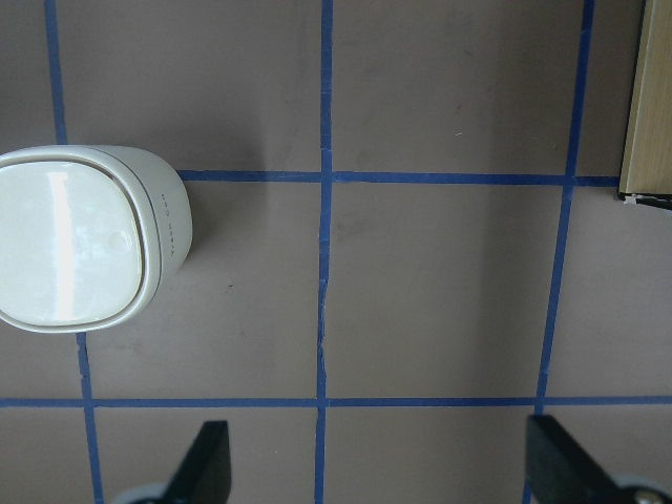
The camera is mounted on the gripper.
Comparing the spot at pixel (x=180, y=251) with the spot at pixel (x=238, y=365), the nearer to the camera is the spot at pixel (x=180, y=251).
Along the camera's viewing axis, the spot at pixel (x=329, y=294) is 0.488 metres out.
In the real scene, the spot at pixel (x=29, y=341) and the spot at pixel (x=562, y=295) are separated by 0.544 metres, point to point.
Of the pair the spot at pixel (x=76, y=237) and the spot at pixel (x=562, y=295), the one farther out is the spot at pixel (x=562, y=295).
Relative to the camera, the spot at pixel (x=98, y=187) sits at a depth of 0.321 metres.
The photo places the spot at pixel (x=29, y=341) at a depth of 0.489 metres.
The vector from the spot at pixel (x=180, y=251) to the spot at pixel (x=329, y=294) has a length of 0.154 metres.
